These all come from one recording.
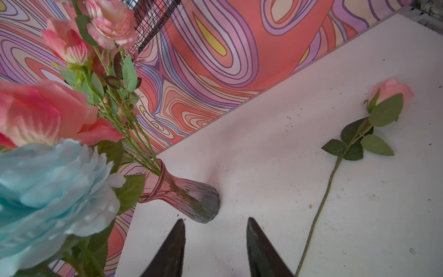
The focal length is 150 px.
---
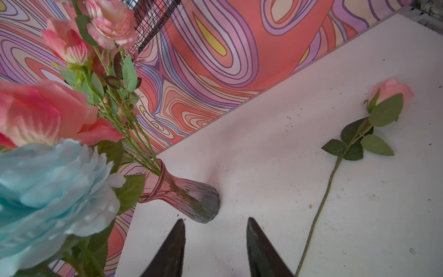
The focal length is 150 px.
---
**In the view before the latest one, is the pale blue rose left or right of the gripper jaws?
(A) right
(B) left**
(B) left

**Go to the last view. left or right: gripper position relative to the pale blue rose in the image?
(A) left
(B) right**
(B) right

